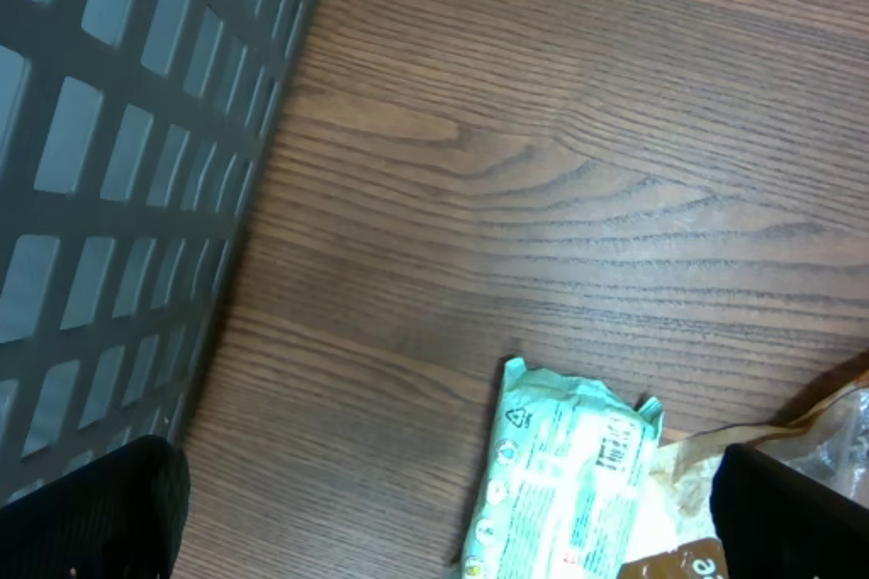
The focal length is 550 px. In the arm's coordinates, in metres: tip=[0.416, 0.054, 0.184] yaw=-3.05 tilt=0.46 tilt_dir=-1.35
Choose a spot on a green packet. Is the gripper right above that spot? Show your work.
Green packet: pixel (572, 444)
Spot straight below the gripper: (463, 340)
Gap right in the image ≈ 0.053 m
Gap up in the image ≈ -0.044 m
Image right, in the arm's axes = (cos(yaw), sin(yaw)) = (cos(-3.05), sin(-3.05)) = (-0.996, -0.091)
Image up, in the arm's axes = (-sin(yaw), cos(yaw)) = (0.091, -0.996)
Move = gap right * image right + gap up * image up = 0.053 * (-0.996, -0.091) + (-0.044) * (0.091, -0.996) = (-0.057, 0.039) m
Target = tip + move = (0.416, 0.054) + (-0.057, 0.039) = (0.359, 0.093) m
Length of the move = sqrt((-0.057)^2 + 0.039^2) = 0.069 m
Lined up (within 0.02 m)? 0.069 >= 0.02, so no
